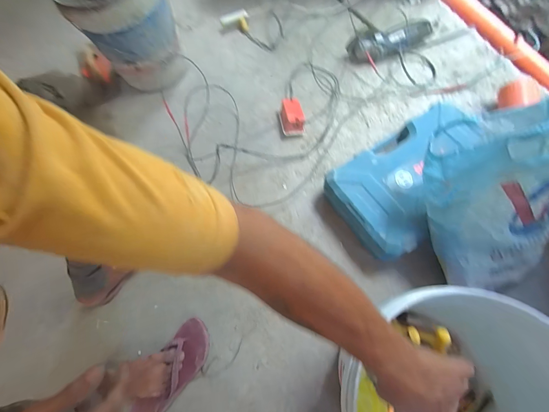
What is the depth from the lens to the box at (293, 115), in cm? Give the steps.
Edge pixels: (290, 98), (293, 136)
True span parallel to the image plane ≈ 12.4 cm
Apparent span = √((293 - 290)² + (136 - 98)²) = 38 px
Focal length ≈ 260 px
Distance = focal length × true span / apparent span = 260 × 12.4 / 38 = 84.8 cm
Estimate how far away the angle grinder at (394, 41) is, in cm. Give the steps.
Edge pixels: (346, 49), (432, 32)
True span parallel to the image plane ≈ 30.4 cm
Apparent span = √((432 - 346)² + (49 - 32)²) = 88 px
Distance = focal length × true span / apparent span = 260 × 30.4 / 88 = 89.8 cm
